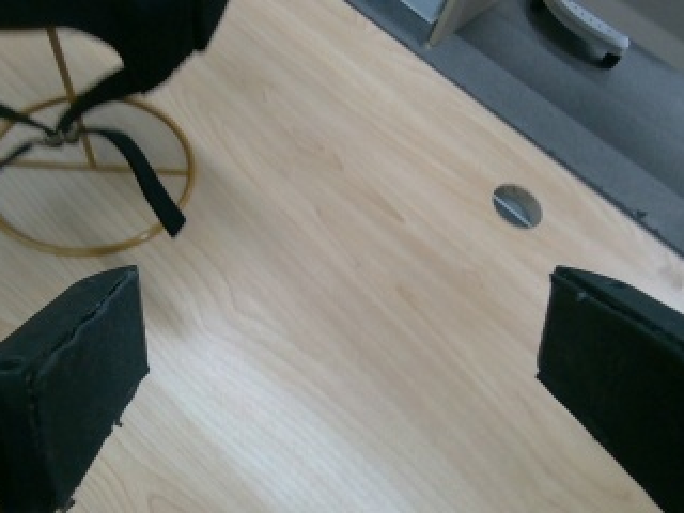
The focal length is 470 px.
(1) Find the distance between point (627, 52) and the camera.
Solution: 1.789 m
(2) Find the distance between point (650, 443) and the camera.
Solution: 0.073 m
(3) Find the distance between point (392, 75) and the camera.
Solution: 0.491 m
